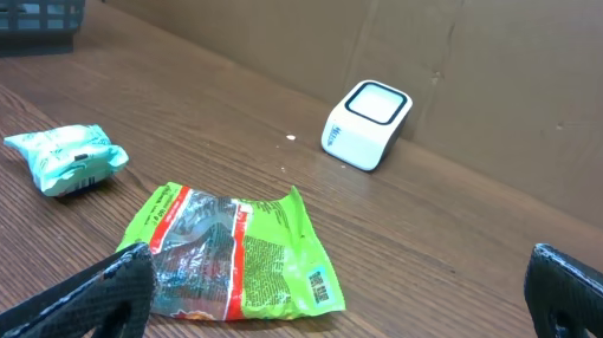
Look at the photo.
The gap between the jaw tips and the teal packet at pixel (72, 155) is about 12.7 in.
Lining my fingers up with the green snack bag at pixel (240, 259) takes a sideways move of 3.0 in to the left.
The image puts the green snack bag at pixel (240, 259) at a depth of 11.4 in.
